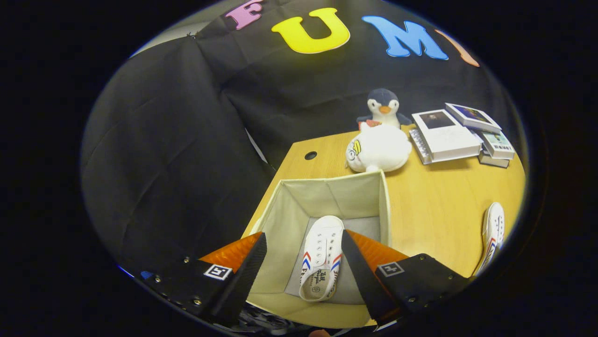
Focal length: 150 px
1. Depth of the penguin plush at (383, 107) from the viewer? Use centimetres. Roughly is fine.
Seen from the camera, the penguin plush at (383, 107) lies at a depth of 38 centimetres.
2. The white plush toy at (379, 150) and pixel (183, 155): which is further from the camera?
Of the pair the white plush toy at (379, 150) and pixel (183, 155), the one farther out is pixel (183, 155).
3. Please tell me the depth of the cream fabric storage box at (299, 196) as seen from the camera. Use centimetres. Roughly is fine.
The distance from the camera to the cream fabric storage box at (299, 196) is 31 centimetres.
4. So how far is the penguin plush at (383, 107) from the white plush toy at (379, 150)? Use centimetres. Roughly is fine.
distance from the penguin plush at (383, 107) to the white plush toy at (379, 150) is roughly 17 centimetres
